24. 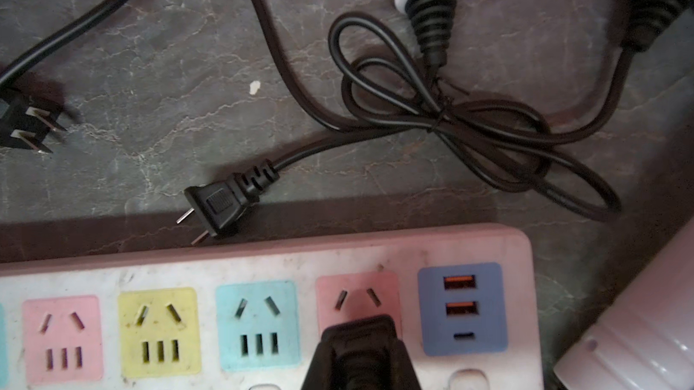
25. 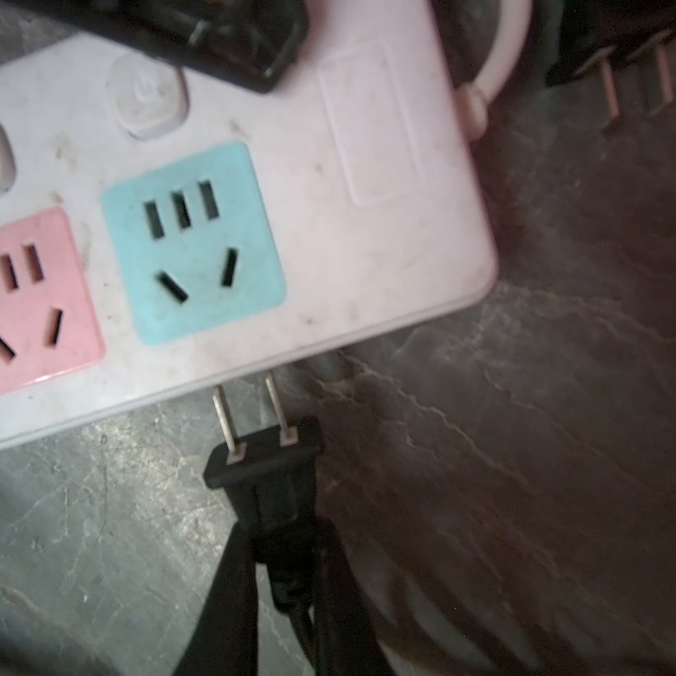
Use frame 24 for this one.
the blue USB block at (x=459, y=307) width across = 3 cm
